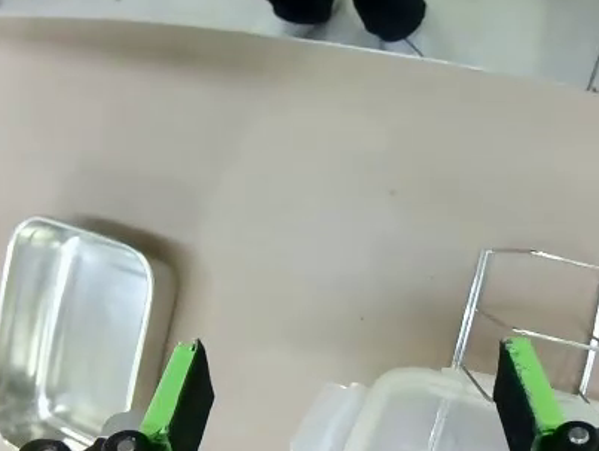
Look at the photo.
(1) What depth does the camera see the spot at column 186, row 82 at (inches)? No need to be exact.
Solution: The distance between the lens and the spot at column 186, row 82 is 16 in.
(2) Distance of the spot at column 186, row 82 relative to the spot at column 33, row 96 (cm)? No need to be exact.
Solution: In the real scene, the spot at column 33, row 96 and the spot at column 186, row 82 are separated by 16 cm, point to point.
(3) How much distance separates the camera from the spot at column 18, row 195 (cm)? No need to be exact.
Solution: From the lens, the spot at column 18, row 195 is about 43 cm away.
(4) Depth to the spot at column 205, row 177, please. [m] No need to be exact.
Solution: The spot at column 205, row 177 has a depth from the camera of 0.38 m.
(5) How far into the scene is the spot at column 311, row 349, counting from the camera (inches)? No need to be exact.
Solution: The spot at column 311, row 349 sits 14 in from the camera.
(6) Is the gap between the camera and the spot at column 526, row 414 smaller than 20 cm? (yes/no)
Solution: Yes
